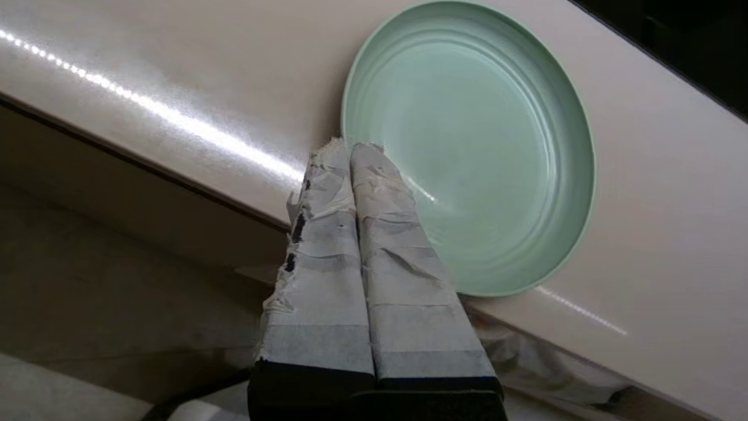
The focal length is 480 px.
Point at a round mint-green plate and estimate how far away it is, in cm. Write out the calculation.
Location: (462, 95)
Edge pixels: (391, 18), (568, 257)
Apparent size = sqrt((568 - 391)^2 + (257 - 18)^2) = 297 px
Actual size ≈ 19.4 cm
Distance = focal length * actual size / apparent size = 480 * 19.4 / 297 = 31.4 cm
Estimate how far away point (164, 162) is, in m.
0.26
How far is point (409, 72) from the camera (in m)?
0.32
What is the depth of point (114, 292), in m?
1.05
